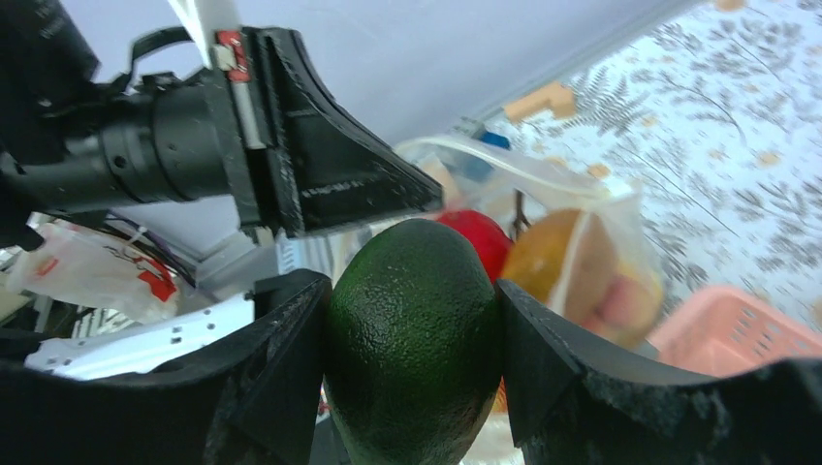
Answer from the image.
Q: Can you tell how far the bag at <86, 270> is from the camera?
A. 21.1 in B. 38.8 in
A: A
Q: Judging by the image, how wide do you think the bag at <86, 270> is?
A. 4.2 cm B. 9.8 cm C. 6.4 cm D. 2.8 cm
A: B
